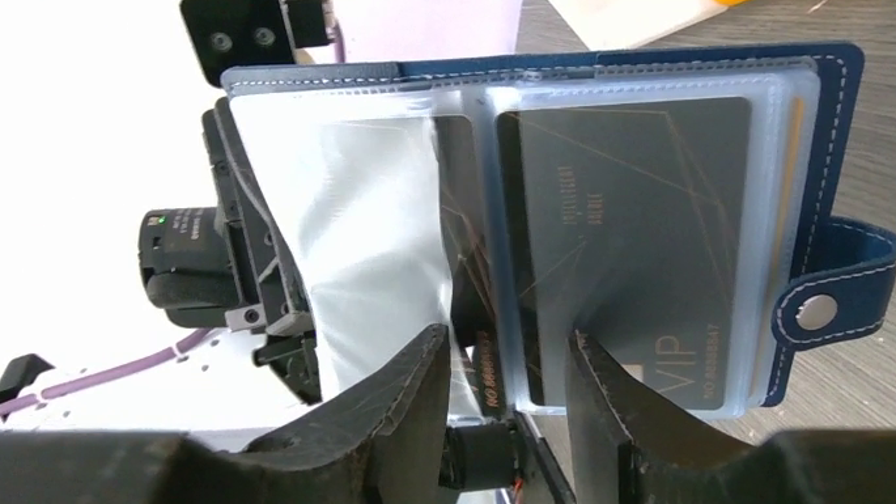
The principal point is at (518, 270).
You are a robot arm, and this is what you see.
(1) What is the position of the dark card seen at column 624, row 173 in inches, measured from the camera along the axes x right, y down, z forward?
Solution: [0.9, -0.8, 4.8]
